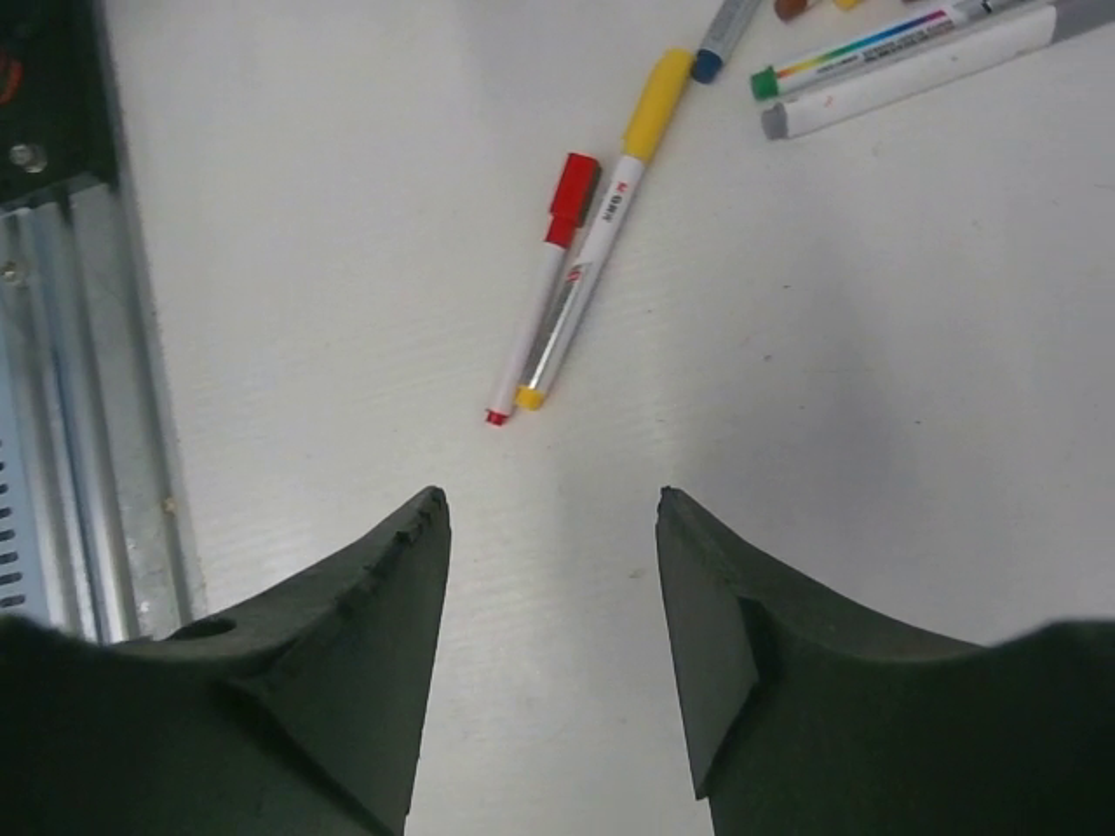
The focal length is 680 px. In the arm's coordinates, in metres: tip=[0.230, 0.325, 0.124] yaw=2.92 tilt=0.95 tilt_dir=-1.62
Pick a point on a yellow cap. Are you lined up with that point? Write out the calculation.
Yellow cap: pixel (664, 87)
Where the gripper would land if it went straight down: (624, 484)
Error right in the image: about 0.017 m
Error up in the image: about 0.143 m
Image right, in the arm's axes = (cos(yaw), sin(yaw)) = (cos(2.92), sin(2.92)) = (-0.976, 0.220)
Image up, in the arm's axes = (-sin(yaw), cos(yaw)) = (-0.220, -0.976)
Move = error right * image right + error up * image up = 0.017 * (-0.976, 0.220) + 0.143 * (-0.220, -0.976) = (-0.048, -0.136) m
Goal = tip + move = (0.230, 0.325) + (-0.048, -0.136) = (0.182, 0.189) m
Distance to move = sqrt((-0.048)^2 + (-0.136)^2) = 0.144 m
Lined up (within 0.02 m)? 0.144 >= 0.02, so no
